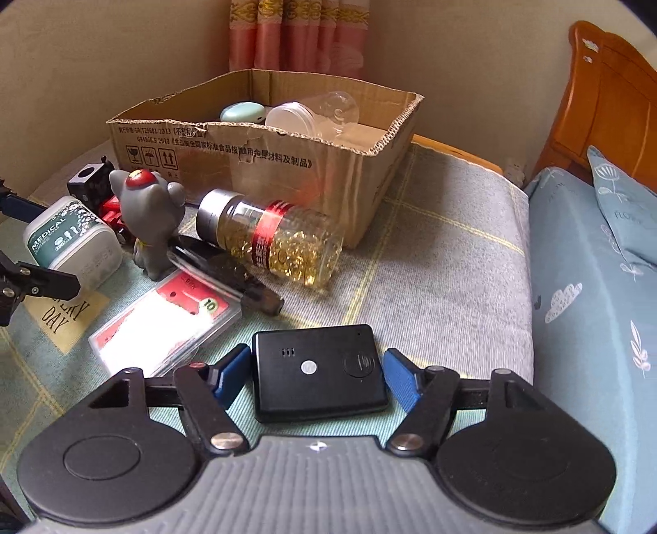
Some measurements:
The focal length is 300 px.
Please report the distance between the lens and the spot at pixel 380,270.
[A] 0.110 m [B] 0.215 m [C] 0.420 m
B
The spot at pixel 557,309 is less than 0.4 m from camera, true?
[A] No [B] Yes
A
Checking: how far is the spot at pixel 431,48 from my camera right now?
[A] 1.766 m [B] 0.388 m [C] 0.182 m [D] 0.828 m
D
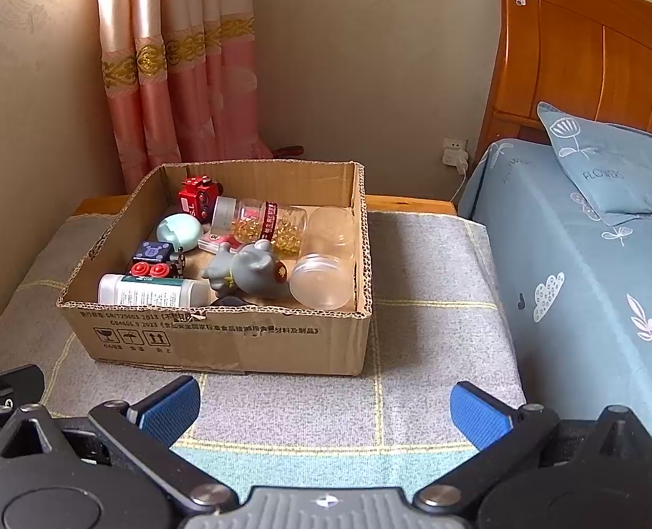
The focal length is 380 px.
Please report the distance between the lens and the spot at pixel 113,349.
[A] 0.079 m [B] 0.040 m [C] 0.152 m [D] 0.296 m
D
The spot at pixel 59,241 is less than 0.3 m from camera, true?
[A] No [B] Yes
A
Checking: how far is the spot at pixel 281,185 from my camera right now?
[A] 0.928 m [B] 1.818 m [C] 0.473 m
C
